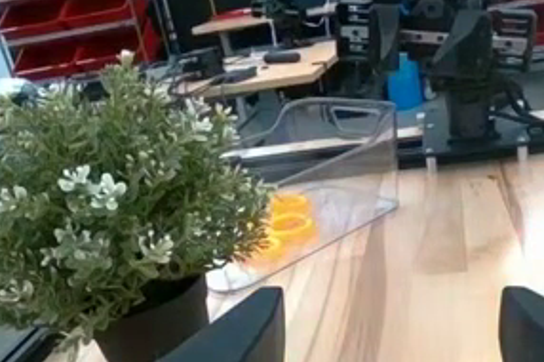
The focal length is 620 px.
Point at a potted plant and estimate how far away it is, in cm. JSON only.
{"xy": [103, 199], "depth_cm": 31.2}
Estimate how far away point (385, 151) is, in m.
0.709
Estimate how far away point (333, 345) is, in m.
0.448
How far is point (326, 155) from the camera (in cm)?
83.9
